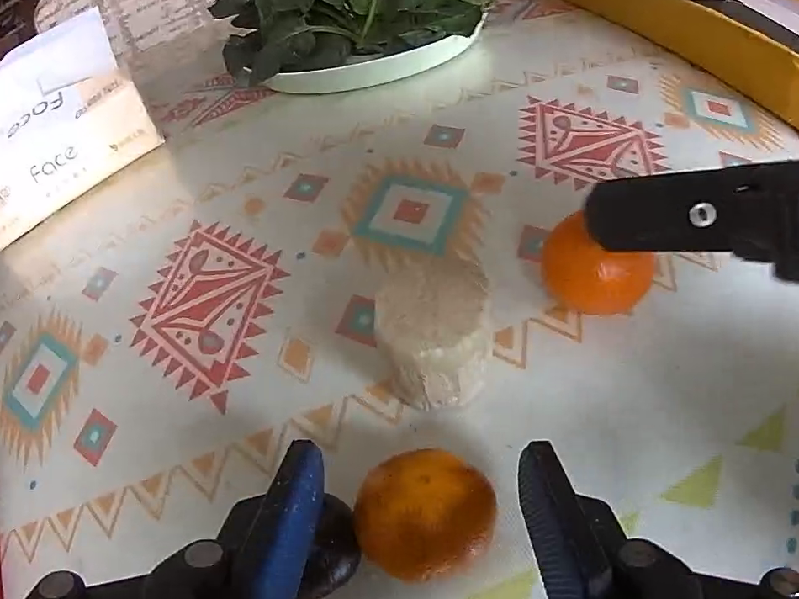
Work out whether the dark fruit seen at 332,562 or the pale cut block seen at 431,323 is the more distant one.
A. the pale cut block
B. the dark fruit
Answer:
A. the pale cut block
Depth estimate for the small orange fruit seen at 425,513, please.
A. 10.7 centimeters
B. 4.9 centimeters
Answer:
A. 10.7 centimeters
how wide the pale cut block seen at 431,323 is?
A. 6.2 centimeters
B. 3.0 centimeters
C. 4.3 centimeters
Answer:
B. 3.0 centimeters
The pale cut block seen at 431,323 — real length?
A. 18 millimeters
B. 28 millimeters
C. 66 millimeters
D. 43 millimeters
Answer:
D. 43 millimeters
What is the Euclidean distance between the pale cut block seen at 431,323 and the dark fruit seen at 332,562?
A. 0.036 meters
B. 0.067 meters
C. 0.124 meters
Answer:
B. 0.067 meters
